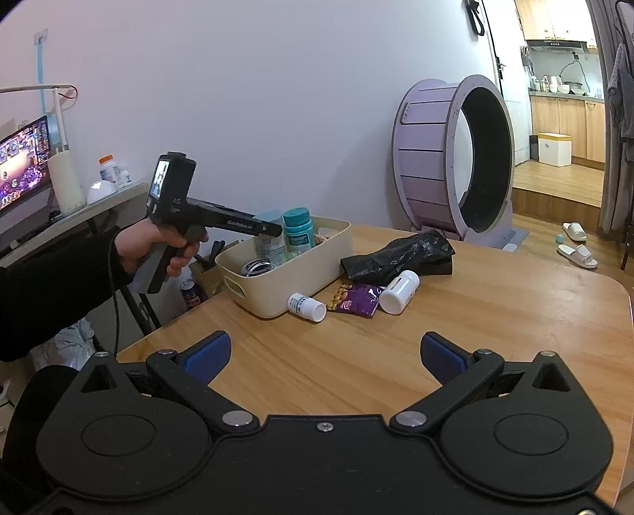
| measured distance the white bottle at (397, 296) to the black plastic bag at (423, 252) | 3 inches |
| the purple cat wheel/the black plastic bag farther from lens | the purple cat wheel |
